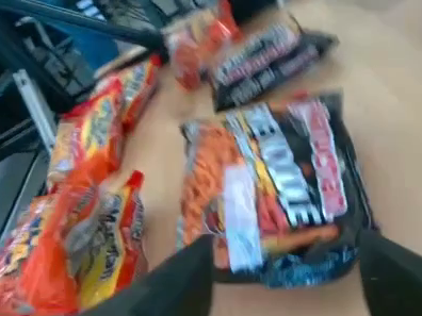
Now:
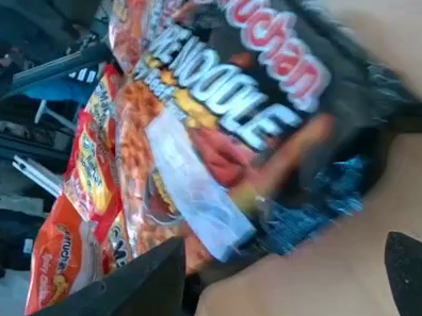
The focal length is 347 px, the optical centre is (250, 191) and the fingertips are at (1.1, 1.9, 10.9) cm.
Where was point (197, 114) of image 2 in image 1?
[266, 182]
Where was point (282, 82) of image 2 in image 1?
[322, 196]
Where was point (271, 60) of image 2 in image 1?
[324, 180]
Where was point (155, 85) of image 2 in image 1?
[242, 143]
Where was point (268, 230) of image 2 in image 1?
[269, 269]
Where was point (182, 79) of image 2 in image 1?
[263, 153]
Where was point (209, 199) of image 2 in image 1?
[247, 234]
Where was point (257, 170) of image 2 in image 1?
[285, 235]
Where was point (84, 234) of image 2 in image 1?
[100, 192]
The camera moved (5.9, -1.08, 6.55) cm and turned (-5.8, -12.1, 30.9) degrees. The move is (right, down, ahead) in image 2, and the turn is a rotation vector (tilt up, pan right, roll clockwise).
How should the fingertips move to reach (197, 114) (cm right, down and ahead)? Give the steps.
Match in image 1: (266, 182)
Lens distortion: small
Without the rotation = (266, 182) rotated by (5.8, 12.1, -30.9) degrees = (321, 120)
Parallax in x = 321 - 197 = 124 px
Pixels from centre = 321 - 250 = 71 px
Depth = (focal length * move right - pixels from centre * move ahead) / parallax = (347 * 5.9 - 71 * 6.55) / 124 = (2047.3 - 465.05) / 124 = 1582.25 / 124 = 12.8 cm
Right of the camera = (x - centre x) * depth / focal length = (197 - 250) * 12.8 / 347 = -2.0 cm
Down from the camera = (y - centre y) * depth / focal length = (114 - 191) * 12.8 / 347 = -2.8 cm
Offset = (right, down, depth) - fingertips = (-2.0, -2.8, 12.8) - (1.1, 1.9, 10.9) = (-3.1, -4.7, 1.9) cm
Between the fingers? no
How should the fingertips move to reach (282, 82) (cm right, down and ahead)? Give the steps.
Match in image 1: (322, 196)
Lens distortion: small
Without the rotation = (322, 196) rotated by (5.8, 12.1, -30.9) degrees = (382, 100)
Parallax in x = 382 - 282 = 100 px
Pixels from centre = 382 - 250 = 132 px
Depth = (focal length * move right - pixels from centre * move ahead) / parallax = (347 * 5.9 - 132 * 6.55) / 100 = (2047.3 - 864.6) / 100 = 1182.7 / 100 = 11.8 cm
Right of the camera = (x - centre x) * depth / focal length = (282 - 250) * 11.8 / 347 = 1.1 cm
Down from the camera = (y - centre y) * depth / focal length = (82 - 191) * 11.8 / 347 = -3.7 cm
Offset = (right, down, depth) - fingertips = (1.1, -3.7, 11.8) - (1.1, 1.9, 10.9) = (0.0, -5.6, 0.9) cm
Between the fingers? no
